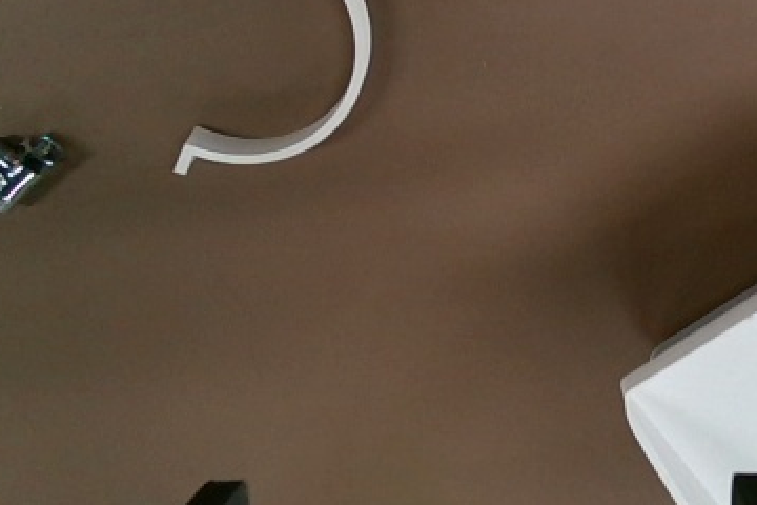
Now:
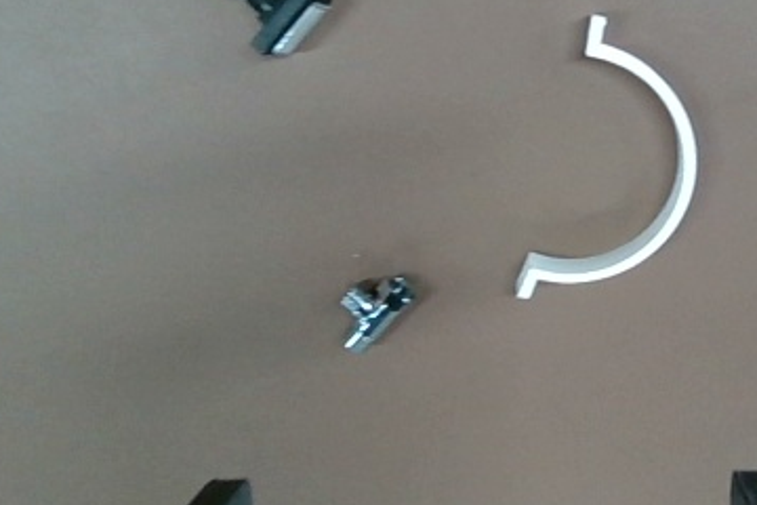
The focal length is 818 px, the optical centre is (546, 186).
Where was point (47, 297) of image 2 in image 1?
out of view
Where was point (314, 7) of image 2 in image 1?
out of view
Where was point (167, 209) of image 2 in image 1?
out of view
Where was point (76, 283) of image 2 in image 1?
out of view
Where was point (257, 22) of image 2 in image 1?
out of view
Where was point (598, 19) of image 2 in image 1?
out of view
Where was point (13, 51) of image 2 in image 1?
out of view
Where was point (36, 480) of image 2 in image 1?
out of view
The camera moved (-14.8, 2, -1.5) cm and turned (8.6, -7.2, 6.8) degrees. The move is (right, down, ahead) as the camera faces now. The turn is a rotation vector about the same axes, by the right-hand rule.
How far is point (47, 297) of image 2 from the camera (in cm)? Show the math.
Same point in image 1: out of view, so can't triangulate
Estimated depth ≈ 56.8 cm
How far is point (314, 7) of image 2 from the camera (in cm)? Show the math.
Same point in image 1: out of view, so can't triangulate
Estimated depth ≈ 50.1 cm
